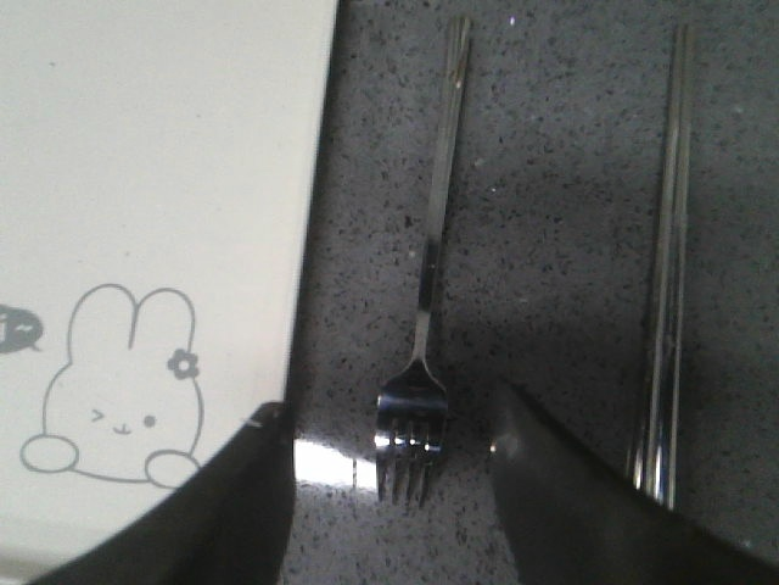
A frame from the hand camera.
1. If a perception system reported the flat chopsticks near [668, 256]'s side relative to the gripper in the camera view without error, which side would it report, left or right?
right
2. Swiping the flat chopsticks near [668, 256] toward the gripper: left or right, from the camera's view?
left
